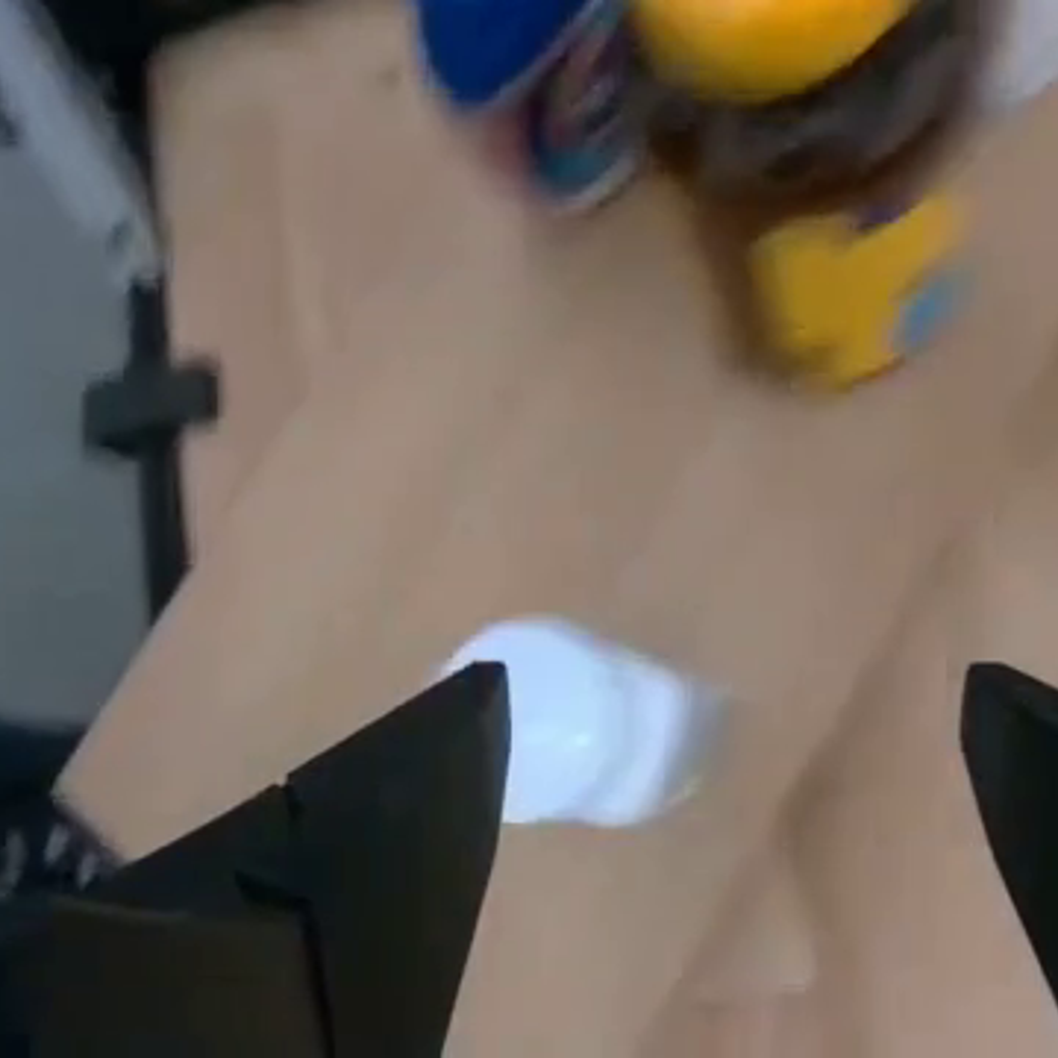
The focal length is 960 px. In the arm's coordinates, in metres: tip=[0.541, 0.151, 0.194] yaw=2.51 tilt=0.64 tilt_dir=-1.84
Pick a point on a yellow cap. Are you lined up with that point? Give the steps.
Yellow cap: at (745, 48)
Going straight down, the gripper lands at: (852, 736)
Offset right in the image ~ -0.001 m
Offset up in the image ~ 0.102 m
Image right, in the arm's axes = (cos(yaw), sin(yaw)) = (cos(2.51), sin(2.51)) = (-0.807, 0.590)
Image up, in the arm's axes = (-sin(yaw), cos(yaw)) = (-0.590, -0.807)
Move = offset right * image right + offset up * image up = -0.001 * (-0.807, 0.590) + 0.102 * (-0.590, -0.807) = (-0.059, -0.083) m
New position = tip + move = (0.541, 0.151) + (-0.059, -0.083) = (0.482, 0.068) m
Length of the move = sqrt((-0.059)**2 + (-0.083)**2) = 0.102 m
Lined up (within 0.02 m)? 0.102 >= 0.02, so no
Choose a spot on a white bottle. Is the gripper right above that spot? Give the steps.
White bottle: at (615, 718)
Going straight down, the gripper lands at: (852, 736)
Offset right in the image ~ -0.039 m
Offset up in the image ~ 0.000 m
Image right, in the arm's axes = (cos(yaw), sin(yaw)) = (cos(2.51), sin(2.51)) = (-0.807, 0.590)
Image up, in the arm's axes = (-sin(yaw), cos(yaw)) = (-0.590, -0.807)
Move = offset right * image right + offset up * image up = -0.039 * (-0.807, 0.590) + 0.000 * (-0.590, -0.807) = (0.031, -0.023) m
New position = tip + move = (0.541, 0.151) + (0.031, -0.023) = (0.572, 0.128) m
Length of the move = sqrt(0.031**2 + (-0.023)**2) = 0.039 m
Lined up (within 0.02 m)? 0.039 >= 0.02, so no
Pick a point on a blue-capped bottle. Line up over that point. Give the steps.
Blue-capped bottle: at (524, 57)
Going straight down, the gripper lands at: (852, 736)
Offset right in the image ~ -0.064 m
Offset up in the image ~ 0.159 m
Image right, in the arm's axes = (cos(yaw), sin(yaw)) = (cos(2.51), sin(2.51)) = (-0.807, 0.590)
Image up, in the arm's axes = (-sin(yaw), cos(yaw)) = (-0.590, -0.807)
Move = offset right * image right + offset up * image up = -0.064 * (-0.807, 0.590) + 0.159 * (-0.590, -0.807) = (-0.042, -0.166) m
New position = tip + move = (0.541, 0.151) + (-0.042, -0.166) = (0.499, -0.015) m
Length of the move = sqrt((-0.042)**2 + (-0.166)**2) = 0.171 m
Lined up to begin with (within 0.02 m)? 0.171 >= 0.02, so no
